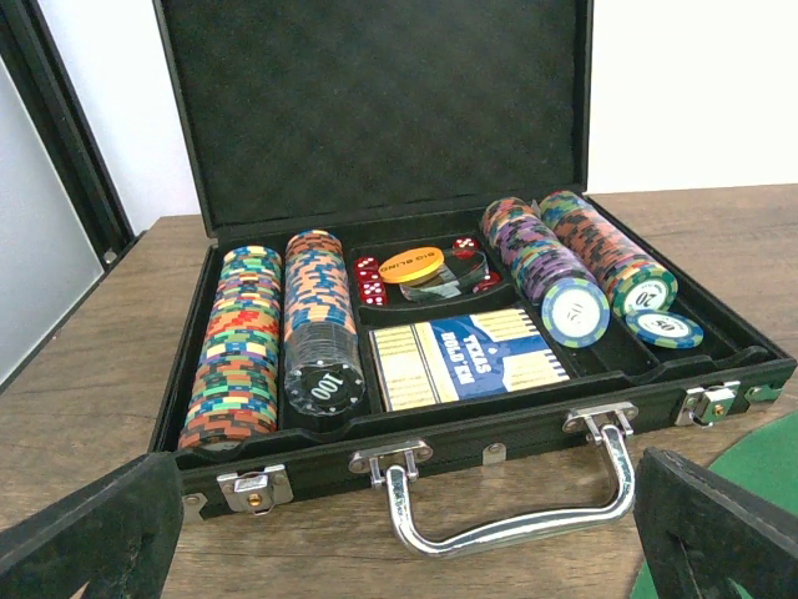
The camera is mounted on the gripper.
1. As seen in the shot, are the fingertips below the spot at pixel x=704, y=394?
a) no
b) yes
b)
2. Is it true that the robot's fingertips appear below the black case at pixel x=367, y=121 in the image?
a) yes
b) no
a)
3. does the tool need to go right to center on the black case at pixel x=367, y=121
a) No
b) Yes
a)
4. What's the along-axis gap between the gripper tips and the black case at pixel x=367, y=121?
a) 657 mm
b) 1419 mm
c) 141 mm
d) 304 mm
d)
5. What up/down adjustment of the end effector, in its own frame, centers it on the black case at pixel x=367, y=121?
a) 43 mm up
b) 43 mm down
a)
